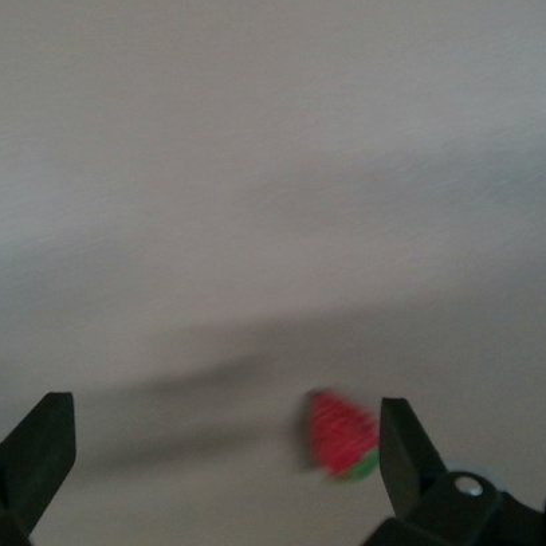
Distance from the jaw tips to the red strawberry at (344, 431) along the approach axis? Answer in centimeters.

4.9 centimeters

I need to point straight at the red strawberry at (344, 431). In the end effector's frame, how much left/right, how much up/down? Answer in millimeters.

45 millimeters right, 26 millimeters down

